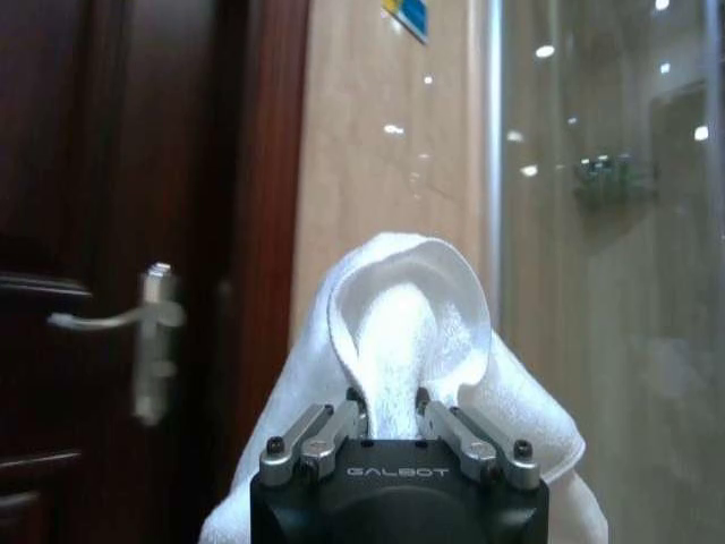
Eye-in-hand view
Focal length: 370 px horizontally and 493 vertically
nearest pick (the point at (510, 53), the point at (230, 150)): The point at (230, 150).
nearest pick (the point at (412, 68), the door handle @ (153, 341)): The door handle @ (153, 341).
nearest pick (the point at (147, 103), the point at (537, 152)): The point at (147, 103).
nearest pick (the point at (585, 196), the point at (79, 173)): The point at (79, 173).
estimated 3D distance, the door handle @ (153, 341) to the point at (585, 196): 29 inches.
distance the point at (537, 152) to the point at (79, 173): 31 inches.
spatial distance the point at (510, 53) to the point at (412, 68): 14 inches.
